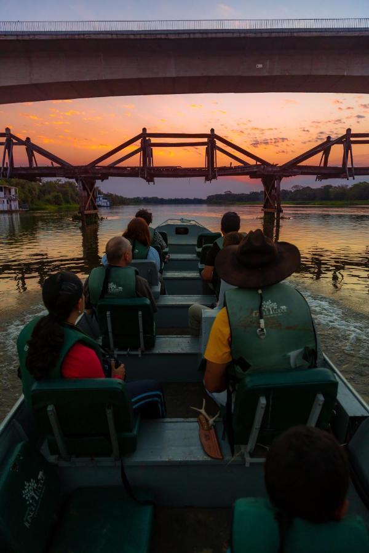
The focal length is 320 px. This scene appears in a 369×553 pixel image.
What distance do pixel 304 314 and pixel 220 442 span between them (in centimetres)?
121

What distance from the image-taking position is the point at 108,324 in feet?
12.1

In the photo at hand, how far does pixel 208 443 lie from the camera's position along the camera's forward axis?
242 cm

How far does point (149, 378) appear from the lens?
159 inches

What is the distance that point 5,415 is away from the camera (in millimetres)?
3924

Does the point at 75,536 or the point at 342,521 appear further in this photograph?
the point at 75,536

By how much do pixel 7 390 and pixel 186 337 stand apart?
2.66 m

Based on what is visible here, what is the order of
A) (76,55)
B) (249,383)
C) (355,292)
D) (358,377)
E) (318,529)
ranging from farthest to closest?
(76,55) → (355,292) → (358,377) → (249,383) → (318,529)

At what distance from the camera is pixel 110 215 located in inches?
2507

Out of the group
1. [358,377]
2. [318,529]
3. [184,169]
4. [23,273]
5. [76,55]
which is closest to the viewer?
[318,529]

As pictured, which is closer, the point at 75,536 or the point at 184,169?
the point at 75,536

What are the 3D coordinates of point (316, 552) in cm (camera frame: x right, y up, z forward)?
(44, -91, 104)

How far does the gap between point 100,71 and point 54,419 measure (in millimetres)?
31308

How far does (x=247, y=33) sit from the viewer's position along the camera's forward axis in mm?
25875

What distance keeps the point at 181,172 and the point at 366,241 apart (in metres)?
24.6

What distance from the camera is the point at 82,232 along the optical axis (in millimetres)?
28906

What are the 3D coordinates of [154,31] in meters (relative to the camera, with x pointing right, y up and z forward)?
(-2.46, 19.86, 25.47)

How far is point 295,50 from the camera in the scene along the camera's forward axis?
27016 mm

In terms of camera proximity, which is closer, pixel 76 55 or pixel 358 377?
pixel 358 377

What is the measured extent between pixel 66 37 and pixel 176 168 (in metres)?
17.7

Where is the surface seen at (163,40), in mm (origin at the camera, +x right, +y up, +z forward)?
(-1691, 19359, 25859)

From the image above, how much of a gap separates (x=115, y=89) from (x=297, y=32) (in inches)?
635

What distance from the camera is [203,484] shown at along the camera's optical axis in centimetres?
233
